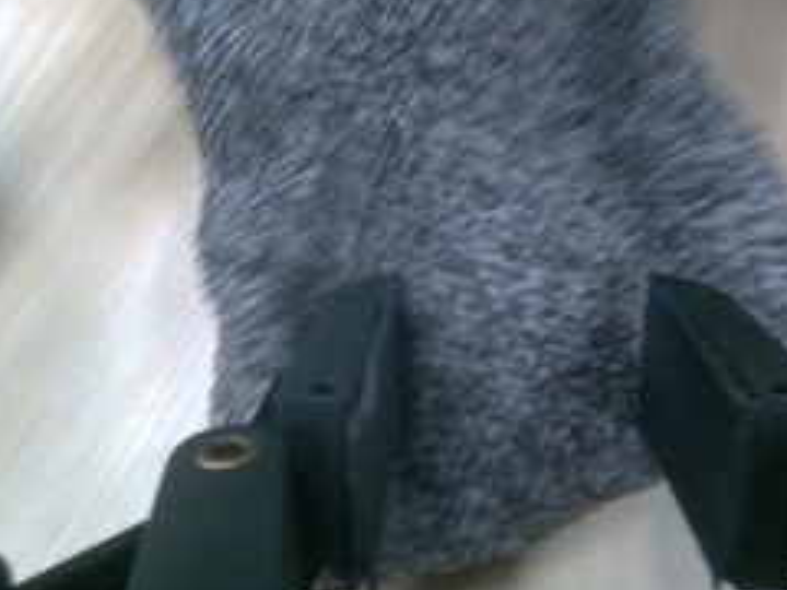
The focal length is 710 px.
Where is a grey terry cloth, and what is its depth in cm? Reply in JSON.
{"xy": [473, 132], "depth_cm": 12.1}
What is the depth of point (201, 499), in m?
0.061
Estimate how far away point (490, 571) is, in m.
0.110
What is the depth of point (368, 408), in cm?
7.9
